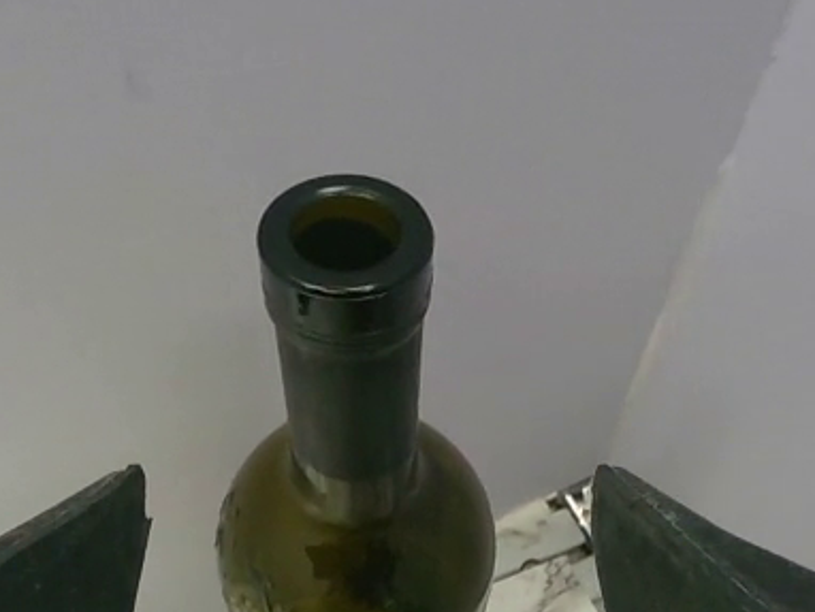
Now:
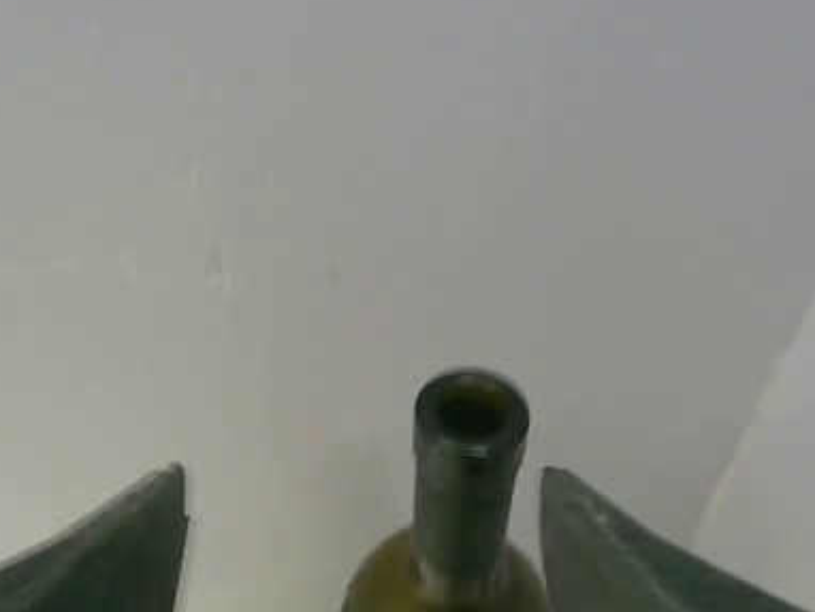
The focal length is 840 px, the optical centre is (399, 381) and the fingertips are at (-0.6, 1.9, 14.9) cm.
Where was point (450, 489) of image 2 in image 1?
[329, 353]
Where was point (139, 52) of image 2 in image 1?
out of view
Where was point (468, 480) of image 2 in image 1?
[354, 338]
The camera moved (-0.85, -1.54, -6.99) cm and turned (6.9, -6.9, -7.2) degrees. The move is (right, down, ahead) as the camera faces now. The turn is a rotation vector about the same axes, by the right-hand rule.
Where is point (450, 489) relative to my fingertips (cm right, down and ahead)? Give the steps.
In image 1: (329, 353)
Lens distortion: small
Without the rotation = (329, 353) rotated by (-6.9, 6.9, 7.2) degrees = (428, 452)
Shift in y = 452 - 489 = -37 px
Pixels from centre = 452 - 381 = 71 px
Depth = (focal length · move down - pixels from centre · move ahead) / shift = (840 · (-1.54) - 71 · (-6.99)) / (-37) = (-1293.6 - (-496.29)) / (-37) = -797.31 / (-37) = 21.5 cm
Right of the camera = (x - centre x) · depth / focal length = (450 - 399) · 21.5 / 840 = 1.3 cm
Down from the camera = (y - centre y) · depth / focal length = (489 - 381) · 21.5 / 840 = 2.8 cm
Offset = (right, down, depth) - fingertips = (1.3, 2.8, 21.5) - (-0.6, 1.9, 14.9) = (1.9, 0.9, 6.6) cm
If I closed now, would that point be between the fingertips? no
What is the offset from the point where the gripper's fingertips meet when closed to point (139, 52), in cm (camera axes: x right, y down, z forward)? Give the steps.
In image 1: out of view, so can't triangulate
Depth by eye ≈ 20.7 cm
Right of the camera = (x - centre x) · depth / focal length = (139 - 399) · 20.7 / 840 = -6.4 cm
Down from the camera = (y - centre y) · depth / focal length = (52 - 381) · 20.7 / 840 = -8.1 cm
Offset = (right, down, depth) - fingertips = (-6.4, -8.1, 20.7) - (-0.6, 1.9, 14.9) = (-5.8, -10.0, 5.8) cm
If I closed now, would that point be between the fingertips? no
